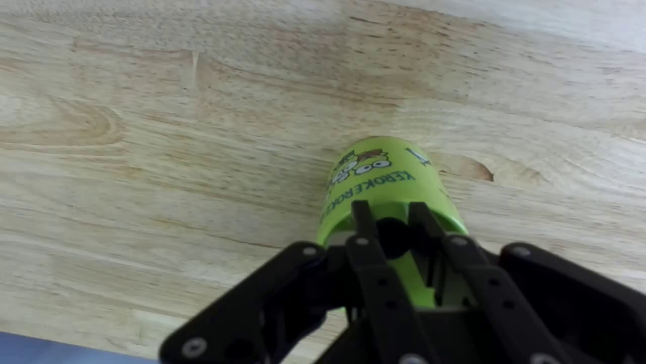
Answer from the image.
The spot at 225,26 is 0.0 inches above the table.
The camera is 10.0 inches above the table.
